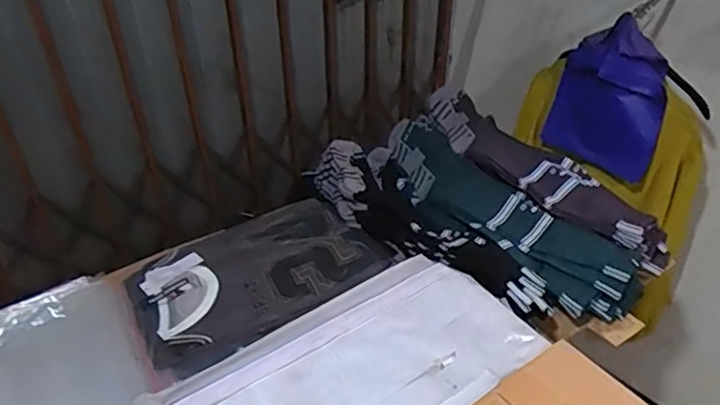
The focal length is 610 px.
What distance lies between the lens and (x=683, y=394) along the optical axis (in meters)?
1.768

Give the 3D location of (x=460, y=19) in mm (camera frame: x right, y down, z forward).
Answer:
(374, -677, 2268)

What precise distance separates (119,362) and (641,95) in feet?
3.875

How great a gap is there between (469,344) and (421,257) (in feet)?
0.599

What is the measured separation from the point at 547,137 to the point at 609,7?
472 mm

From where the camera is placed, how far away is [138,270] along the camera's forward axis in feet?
3.511

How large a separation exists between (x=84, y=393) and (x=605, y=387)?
0.702m

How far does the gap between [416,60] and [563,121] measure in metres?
0.915

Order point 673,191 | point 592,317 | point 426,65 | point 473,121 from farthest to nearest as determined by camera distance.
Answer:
point 426,65 → point 673,191 → point 473,121 → point 592,317

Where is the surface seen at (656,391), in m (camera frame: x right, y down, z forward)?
(0.873, 0.558, 1.803)

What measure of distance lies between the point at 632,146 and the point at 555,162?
14.58 inches

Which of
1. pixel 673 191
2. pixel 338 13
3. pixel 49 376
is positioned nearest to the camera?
pixel 49 376

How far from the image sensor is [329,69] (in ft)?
7.333

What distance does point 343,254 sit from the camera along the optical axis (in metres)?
1.017

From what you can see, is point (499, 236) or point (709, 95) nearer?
point (499, 236)

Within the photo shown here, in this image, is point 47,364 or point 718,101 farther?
point 718,101

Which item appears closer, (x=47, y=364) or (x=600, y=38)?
(x=47, y=364)

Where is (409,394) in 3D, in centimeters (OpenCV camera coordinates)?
(6.2, 23.8, 75.8)

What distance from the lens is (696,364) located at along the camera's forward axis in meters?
1.733

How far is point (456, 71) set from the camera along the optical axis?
2.215 metres

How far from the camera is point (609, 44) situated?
4.349 feet

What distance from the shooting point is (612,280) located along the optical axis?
0.963 metres

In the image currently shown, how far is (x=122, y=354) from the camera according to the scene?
913mm
